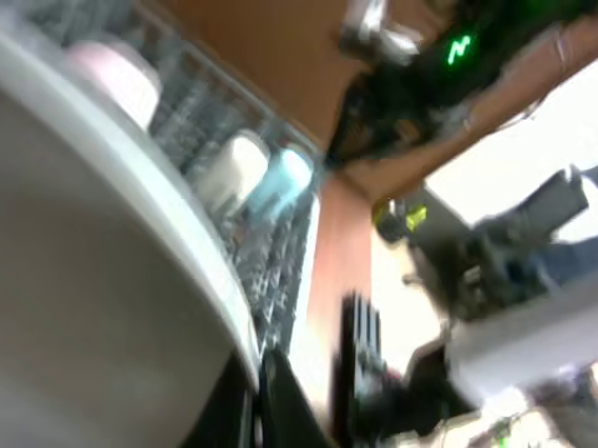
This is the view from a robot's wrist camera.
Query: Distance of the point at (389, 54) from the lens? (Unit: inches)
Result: approximately 13.6in
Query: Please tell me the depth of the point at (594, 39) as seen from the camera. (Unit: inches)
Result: approximately 26.1in
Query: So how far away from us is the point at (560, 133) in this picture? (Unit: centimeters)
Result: approximately 265.5cm
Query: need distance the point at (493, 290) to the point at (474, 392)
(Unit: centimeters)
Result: approximately 233.4cm
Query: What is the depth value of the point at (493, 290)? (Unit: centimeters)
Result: approximately 251.4cm
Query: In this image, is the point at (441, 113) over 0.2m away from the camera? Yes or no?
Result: yes
